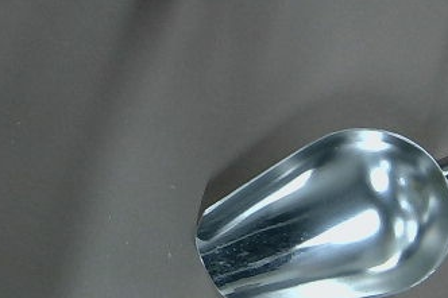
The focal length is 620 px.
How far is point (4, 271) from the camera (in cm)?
38.7
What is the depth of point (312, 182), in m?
0.370
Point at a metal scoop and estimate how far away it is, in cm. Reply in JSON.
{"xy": [350, 220], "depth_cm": 36.8}
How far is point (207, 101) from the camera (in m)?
0.394
